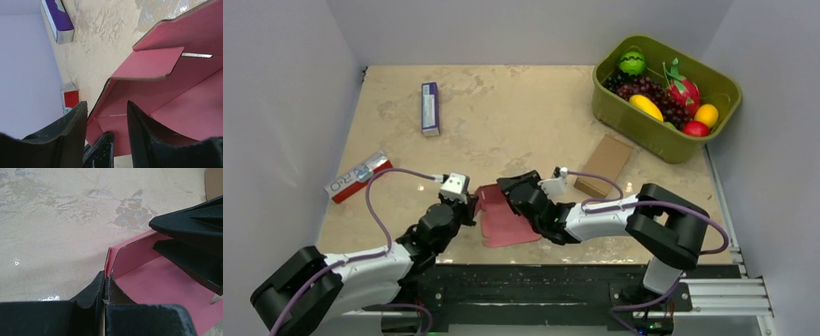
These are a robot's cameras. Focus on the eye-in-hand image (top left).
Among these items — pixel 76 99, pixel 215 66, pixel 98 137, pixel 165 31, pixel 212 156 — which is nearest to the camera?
pixel 212 156

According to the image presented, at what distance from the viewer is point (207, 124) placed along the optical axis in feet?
0.496

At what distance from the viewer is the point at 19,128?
563 mm

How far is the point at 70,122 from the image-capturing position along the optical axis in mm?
95

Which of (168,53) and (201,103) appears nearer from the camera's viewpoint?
(168,53)

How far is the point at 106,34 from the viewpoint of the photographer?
273mm

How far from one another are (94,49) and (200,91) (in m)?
0.222

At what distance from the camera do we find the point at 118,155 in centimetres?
21.6

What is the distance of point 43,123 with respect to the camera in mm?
595

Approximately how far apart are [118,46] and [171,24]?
172mm

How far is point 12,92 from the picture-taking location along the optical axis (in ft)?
1.940

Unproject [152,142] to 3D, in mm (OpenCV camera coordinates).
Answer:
(15, 21, 61)

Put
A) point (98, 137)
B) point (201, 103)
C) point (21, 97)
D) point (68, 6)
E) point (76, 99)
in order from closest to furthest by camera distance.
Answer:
point (201, 103) < point (98, 137) < point (68, 6) < point (76, 99) < point (21, 97)

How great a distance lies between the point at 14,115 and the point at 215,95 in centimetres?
60.7

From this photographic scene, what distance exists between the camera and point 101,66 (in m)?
0.320

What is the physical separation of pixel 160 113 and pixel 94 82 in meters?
0.196

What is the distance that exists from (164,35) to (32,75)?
0.635 m

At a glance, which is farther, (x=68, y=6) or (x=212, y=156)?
(x=68, y=6)

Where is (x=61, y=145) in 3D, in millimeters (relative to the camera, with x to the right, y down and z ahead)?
(-18, 22, 61)

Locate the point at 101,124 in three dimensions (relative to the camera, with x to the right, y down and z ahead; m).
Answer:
(-0.012, 0.047, 0.195)

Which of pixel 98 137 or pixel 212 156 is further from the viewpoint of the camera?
pixel 98 137

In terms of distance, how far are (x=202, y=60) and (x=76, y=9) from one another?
315 millimetres

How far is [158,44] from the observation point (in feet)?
0.322
